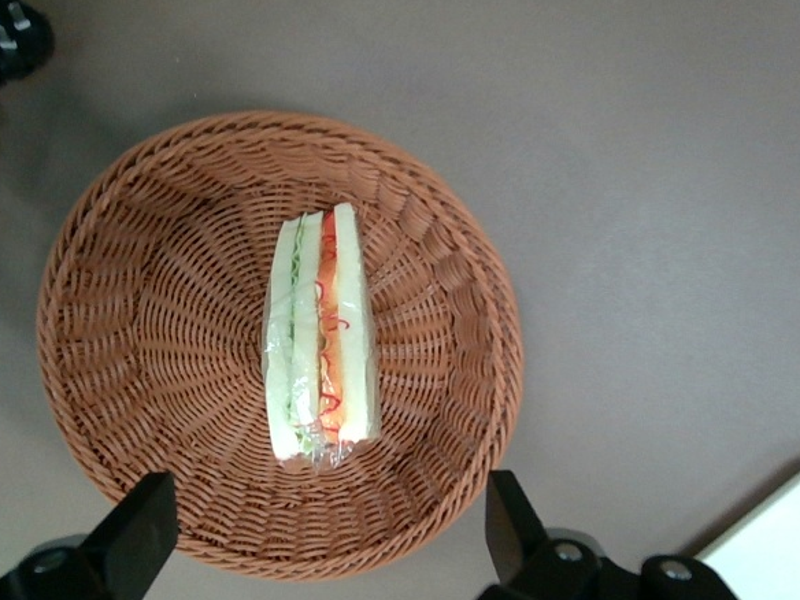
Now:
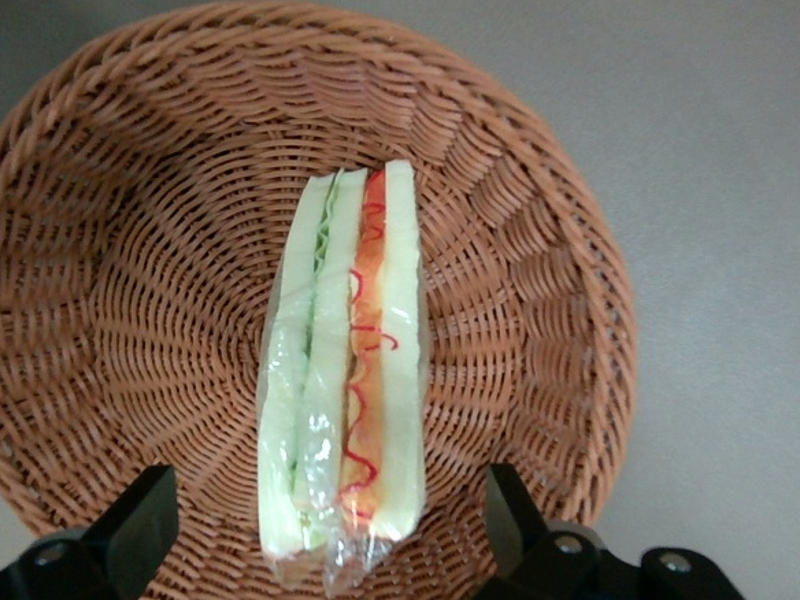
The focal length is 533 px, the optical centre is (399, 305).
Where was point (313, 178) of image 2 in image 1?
[285, 222]
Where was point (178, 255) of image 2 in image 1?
[196, 287]
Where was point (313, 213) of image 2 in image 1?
[287, 246]
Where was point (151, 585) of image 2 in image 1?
[198, 532]
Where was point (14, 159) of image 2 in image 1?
[81, 233]
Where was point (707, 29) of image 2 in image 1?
[547, 89]
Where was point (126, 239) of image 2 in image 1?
[157, 279]
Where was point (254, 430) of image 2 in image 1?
[263, 409]
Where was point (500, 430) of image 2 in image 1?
[444, 389]
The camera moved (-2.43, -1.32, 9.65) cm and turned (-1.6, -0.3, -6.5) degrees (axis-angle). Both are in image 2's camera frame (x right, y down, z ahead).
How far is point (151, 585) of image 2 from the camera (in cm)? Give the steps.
Same point in image 1: (198, 532)
Lens distortion: small
Without the rotation = (198, 532) rotated by (1.6, 0.3, 6.5) degrees = (180, 491)
Shift in y = 491 - 585 = -94 px
Pixels from centre = 491 - 305 = 186 px
Depth = (focal length * move down - pixels from centre * move ahead) / shift = (533 * (-1.32) - 186 * 9.65) / (-94) = (-703.56 - 1794.9) / (-94) = -2498.46 / (-94) = 26.6 cm
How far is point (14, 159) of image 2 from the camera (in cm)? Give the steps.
Same point in image 1: (81, 233)
Lens distortion: small
Without the rotation = (81, 233) rotated by (1.6, 0.3, 6.5) degrees = (94, 183)
Shift in x = 94 - 14 = 80 px
Pixels from centre = 94 - 399 = -305 px
Depth = (focal length * move right - pixels from centre * move ahead) / shift = (533 * (-2.43) - (-305) * 9.65) / 80 = (-1295.19 - (-2943.25)) / 80 = 1648.06 / 80 = 20.6 cm
